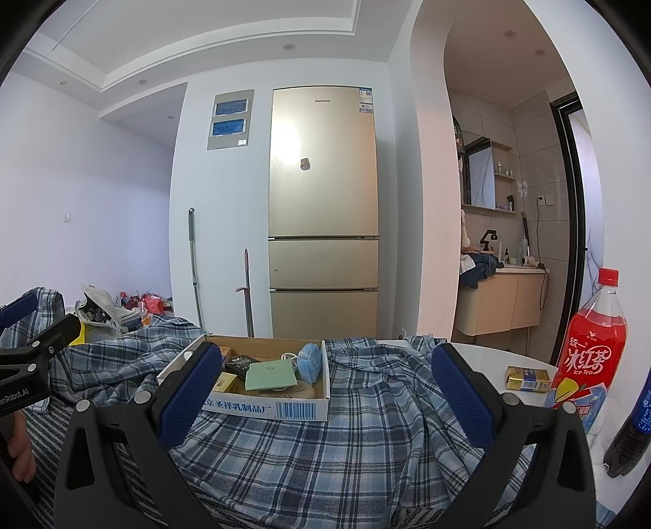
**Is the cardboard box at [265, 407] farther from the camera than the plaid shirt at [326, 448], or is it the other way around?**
It would be the cardboard box.

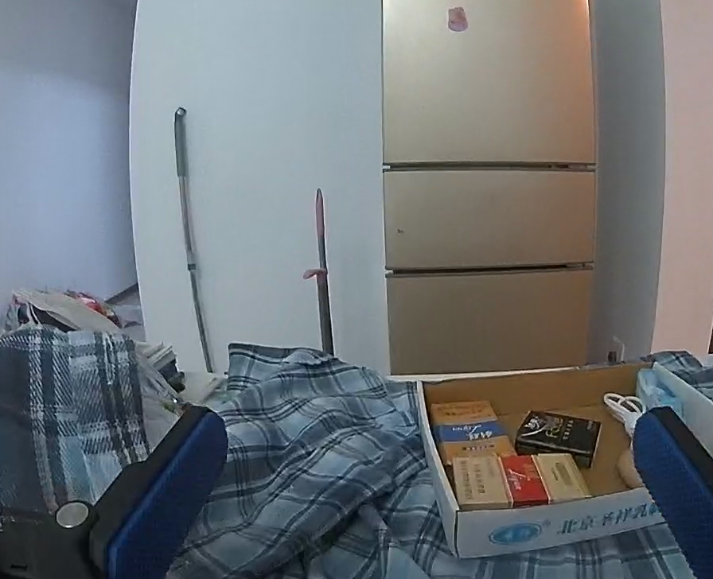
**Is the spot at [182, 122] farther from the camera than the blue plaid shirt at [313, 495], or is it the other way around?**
It would be the spot at [182, 122].

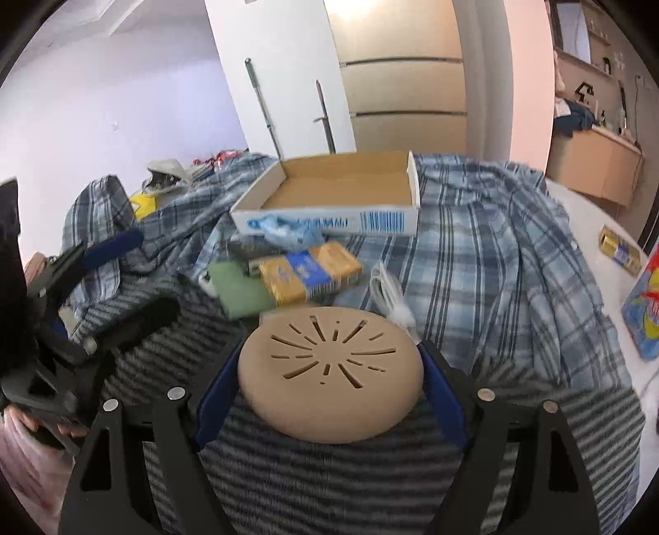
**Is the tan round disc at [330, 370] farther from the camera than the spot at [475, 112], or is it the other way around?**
It would be the spot at [475, 112].

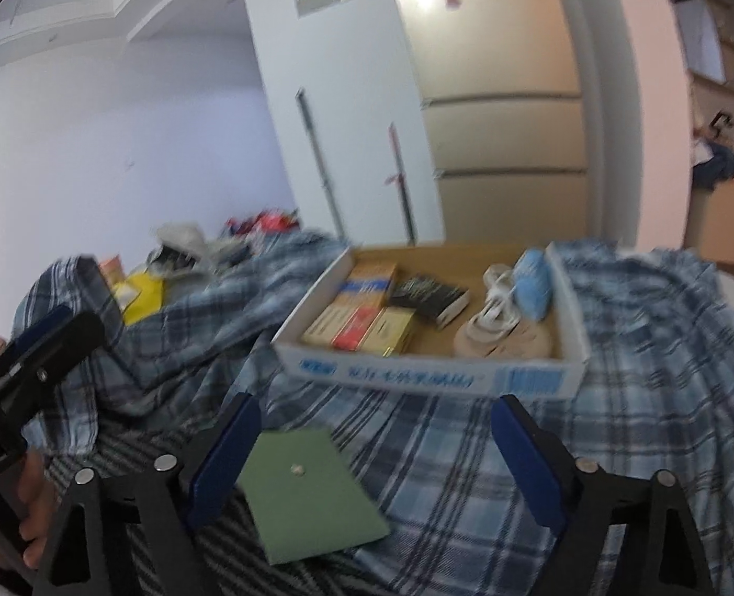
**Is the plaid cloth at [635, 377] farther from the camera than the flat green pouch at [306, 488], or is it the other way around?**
It would be the plaid cloth.

